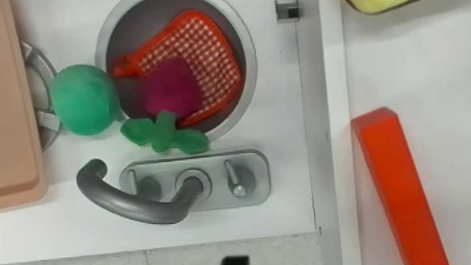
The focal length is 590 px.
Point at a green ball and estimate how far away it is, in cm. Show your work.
Location: (84, 96)
Endpoints: (68, 67), (100, 131)
Span in the image = √((100 − 68)² + (131 − 67)²) = 72 px
Real span ≈ 6.5 cm
Depth = focal length × real span ÷ span in the image = 590 × 6.5 ÷ 72 = 53.3 cm
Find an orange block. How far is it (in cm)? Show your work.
Location: (378, 126)
Endpoints: (392, 229), (431, 214)
Span in the image = √((431 − 392)² + (229 − 214)²) = 42 px
Real span ≈ 1.6 cm
Depth = focal length × real span ÷ span in the image = 590 × 1.6 ÷ 42 = 22.5 cm
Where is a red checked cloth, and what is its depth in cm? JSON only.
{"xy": [192, 39], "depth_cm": 62.3}
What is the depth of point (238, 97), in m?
0.616
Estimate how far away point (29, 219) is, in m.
0.626
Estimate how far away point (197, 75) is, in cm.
64.0
